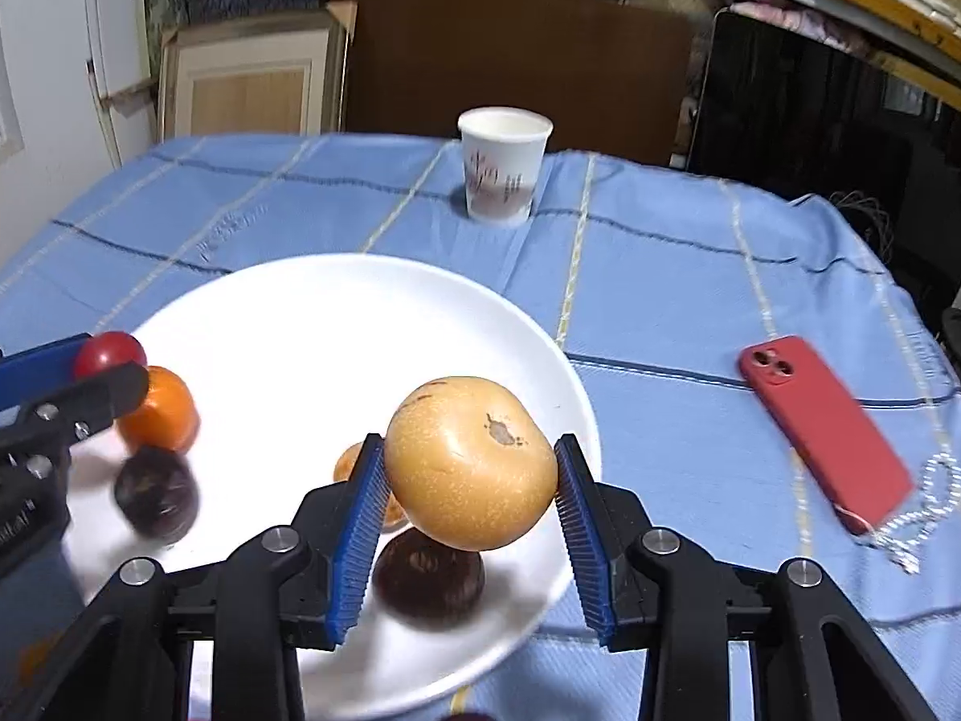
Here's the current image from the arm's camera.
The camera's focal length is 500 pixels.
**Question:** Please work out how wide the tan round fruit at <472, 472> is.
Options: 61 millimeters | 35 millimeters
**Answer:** 35 millimeters

